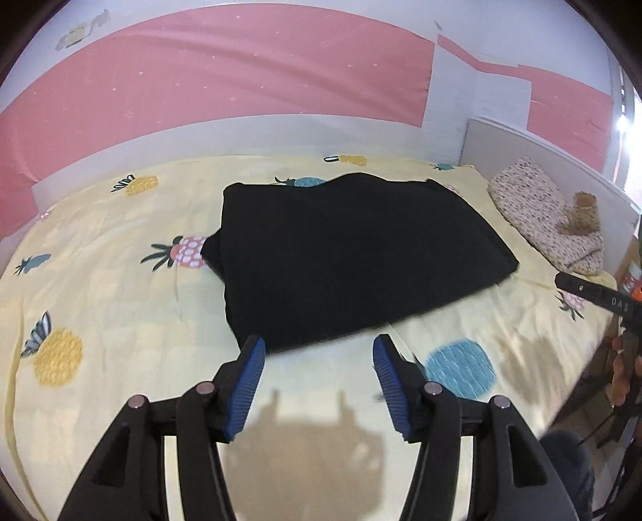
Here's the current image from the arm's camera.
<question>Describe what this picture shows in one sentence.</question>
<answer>A gripper with blue-padded jaws faces a black piece of fabric lying on a pale yellow pineapple-print bedsheet, with a pink and white wall behind and another gripper held at the right.</answer>
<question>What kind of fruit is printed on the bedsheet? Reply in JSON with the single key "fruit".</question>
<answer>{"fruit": "pineapple"}</answer>
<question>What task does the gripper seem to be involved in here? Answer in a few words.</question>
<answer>Folding a garment on a bed</answer>
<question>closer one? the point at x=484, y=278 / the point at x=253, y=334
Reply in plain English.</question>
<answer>Between the point at x=484, y=278 and the point at x=253, y=334, the one that comes first in depth is the point at x=253, y=334.</answer>
